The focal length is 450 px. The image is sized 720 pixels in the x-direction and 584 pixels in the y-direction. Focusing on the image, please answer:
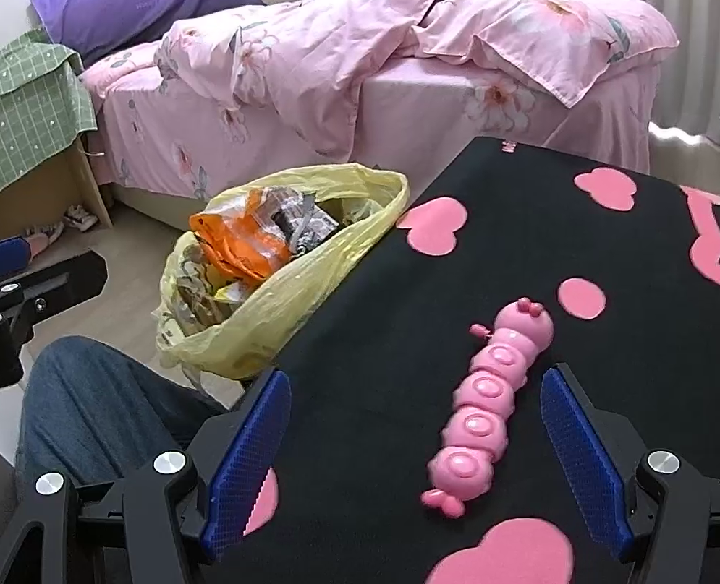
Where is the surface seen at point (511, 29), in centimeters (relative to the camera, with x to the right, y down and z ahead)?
(18.9, -34.0, 48.2)

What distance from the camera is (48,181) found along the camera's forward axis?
5.130ft

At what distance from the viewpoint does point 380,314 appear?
1.049 ft

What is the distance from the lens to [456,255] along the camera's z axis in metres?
0.362

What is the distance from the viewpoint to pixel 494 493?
21.4 cm

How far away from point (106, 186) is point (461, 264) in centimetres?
183.8

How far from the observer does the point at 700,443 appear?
0.684ft

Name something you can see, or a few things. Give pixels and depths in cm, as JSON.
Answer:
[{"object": "pink duvet", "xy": [384, 63], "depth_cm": 65.7}, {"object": "pink caterpillar toy", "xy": [493, 403], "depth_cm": 23.1}, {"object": "cardboard box", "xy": [34, 206], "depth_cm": 155.8}, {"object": "table", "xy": [631, 353], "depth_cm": 27.1}]

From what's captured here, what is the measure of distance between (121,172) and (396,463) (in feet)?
5.468

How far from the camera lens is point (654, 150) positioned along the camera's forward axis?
1.624m

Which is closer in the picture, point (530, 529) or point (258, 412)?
point (258, 412)

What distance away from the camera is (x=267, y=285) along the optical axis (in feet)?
1.141

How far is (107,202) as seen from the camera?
1727 millimetres

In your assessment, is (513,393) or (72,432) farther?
(72,432)

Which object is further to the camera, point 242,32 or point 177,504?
point 242,32

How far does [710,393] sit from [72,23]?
2180mm

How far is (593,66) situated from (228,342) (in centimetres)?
50.9

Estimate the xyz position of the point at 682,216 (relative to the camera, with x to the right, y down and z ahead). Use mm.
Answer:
(341, -77, 383)
